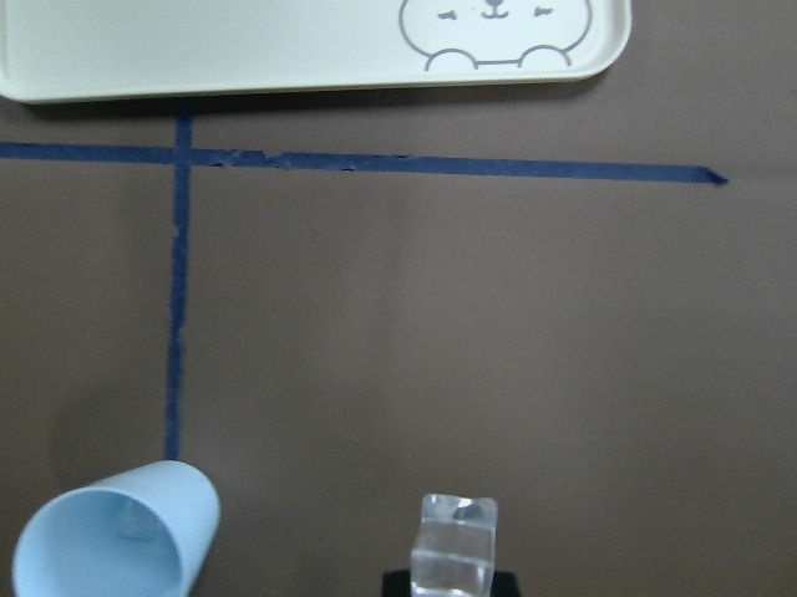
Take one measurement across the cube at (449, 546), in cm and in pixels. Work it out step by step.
Physical span ≈ 2.3 cm
Opposite edges: (414, 544), (494, 549)
Span in the image = √((494 − 414)² + (549 − 544)²) = 80 px
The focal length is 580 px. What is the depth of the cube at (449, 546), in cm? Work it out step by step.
Distance = focal length × physical span ÷ span in the image = 580 × 2.3 ÷ 80 = 16.7 cm
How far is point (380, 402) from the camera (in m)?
0.338
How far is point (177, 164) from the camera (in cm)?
33.9
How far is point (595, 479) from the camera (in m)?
0.337
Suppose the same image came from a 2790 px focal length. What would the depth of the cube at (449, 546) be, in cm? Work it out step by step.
Distance = focal length × physical span ÷ span in the image = 2790 × 2.3 ÷ 80 = 80.2 cm
